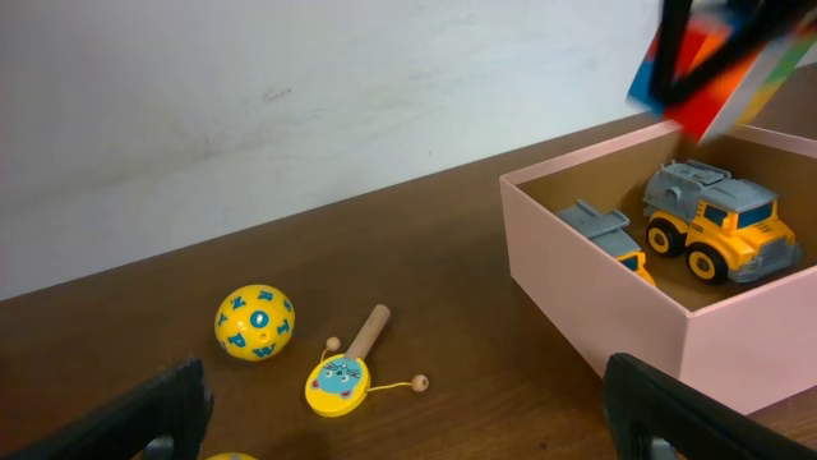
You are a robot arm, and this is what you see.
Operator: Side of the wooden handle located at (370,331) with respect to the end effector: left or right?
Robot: Hmm, left.
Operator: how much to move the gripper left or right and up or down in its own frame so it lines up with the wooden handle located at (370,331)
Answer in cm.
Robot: The in-plane displacement from the gripper axis to the wooden handle located at (370,331) amounts to 3.2 cm to the left and 15.5 cm down.
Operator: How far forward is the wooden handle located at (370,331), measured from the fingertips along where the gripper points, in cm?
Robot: Approx. 20.4 cm.
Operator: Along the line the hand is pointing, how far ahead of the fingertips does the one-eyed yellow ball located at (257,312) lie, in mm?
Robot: Roughly 198 mm ahead of the tips.
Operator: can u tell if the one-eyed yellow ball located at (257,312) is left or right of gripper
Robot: Left, I think.
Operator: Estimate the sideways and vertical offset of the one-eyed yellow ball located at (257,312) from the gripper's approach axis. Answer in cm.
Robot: It's 12.2 cm to the left and 13.2 cm down in the gripper's frame.
